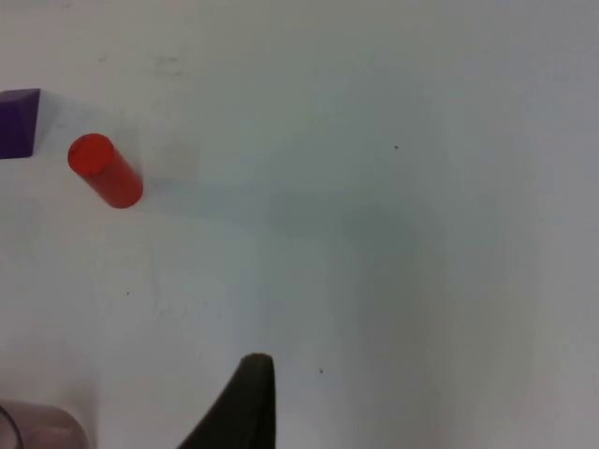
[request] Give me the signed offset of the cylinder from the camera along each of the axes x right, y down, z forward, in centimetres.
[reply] (-12.0, -4.4, 35.9)
